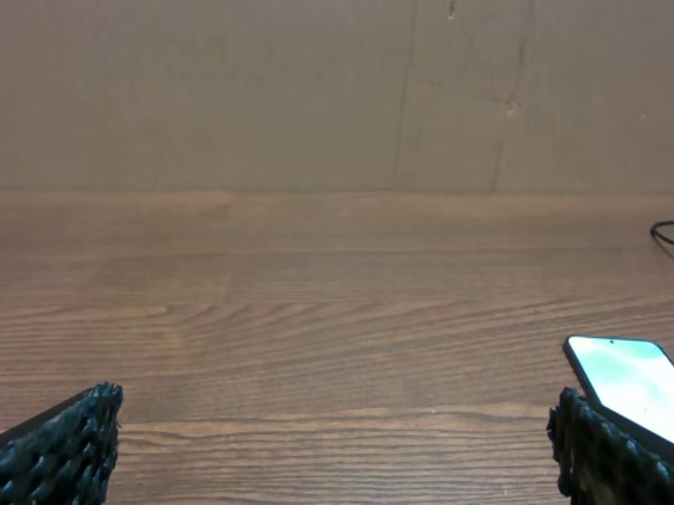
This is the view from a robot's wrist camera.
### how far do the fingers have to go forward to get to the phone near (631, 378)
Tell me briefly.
Roughly 18.7cm ahead of the tips.

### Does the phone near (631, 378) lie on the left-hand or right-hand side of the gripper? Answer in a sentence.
I'm going with right.

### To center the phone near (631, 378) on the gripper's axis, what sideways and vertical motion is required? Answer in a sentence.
You'd move 21.1cm to the right and 15.5cm down.

